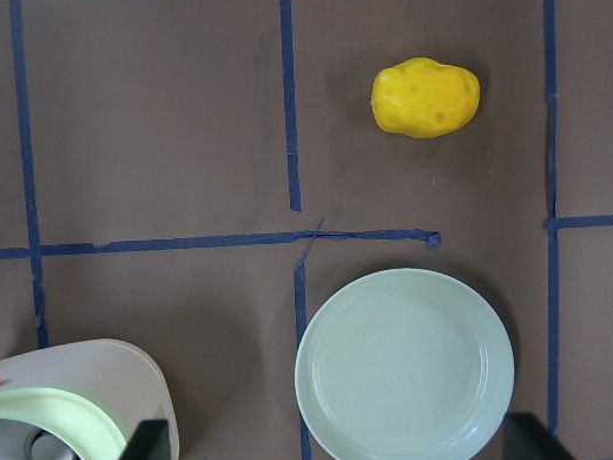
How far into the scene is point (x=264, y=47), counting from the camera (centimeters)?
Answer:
48.8
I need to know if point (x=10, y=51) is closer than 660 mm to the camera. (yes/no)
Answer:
Yes.
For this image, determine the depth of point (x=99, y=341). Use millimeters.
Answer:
474
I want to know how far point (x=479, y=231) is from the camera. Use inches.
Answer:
20.0
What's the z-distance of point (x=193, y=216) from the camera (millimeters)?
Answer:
500
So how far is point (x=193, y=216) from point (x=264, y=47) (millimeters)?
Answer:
164
